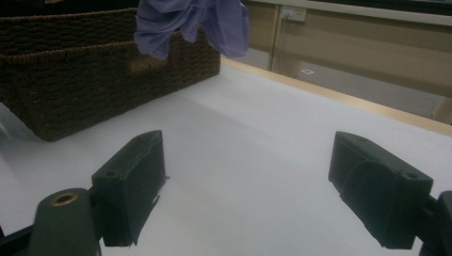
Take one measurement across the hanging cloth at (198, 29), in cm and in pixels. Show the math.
Actual size ≈ 13.6 cm
Edge pixels: (136, 29), (248, 29)
Size in pixels = 248 − 136 = 112 px
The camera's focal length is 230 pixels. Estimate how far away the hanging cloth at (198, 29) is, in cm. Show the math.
Distance = focal length × actual size ÷ size in pixels = 230 × 13.6 ÷ 112 = 27.9 cm
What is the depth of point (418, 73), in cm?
138.3
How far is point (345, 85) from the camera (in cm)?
212.0
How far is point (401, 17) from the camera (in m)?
1.245
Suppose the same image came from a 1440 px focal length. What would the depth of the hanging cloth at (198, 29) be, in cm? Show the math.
Distance = focal length × actual size ÷ size in pixels = 1440 × 13.6 ÷ 112 = 174.9 cm
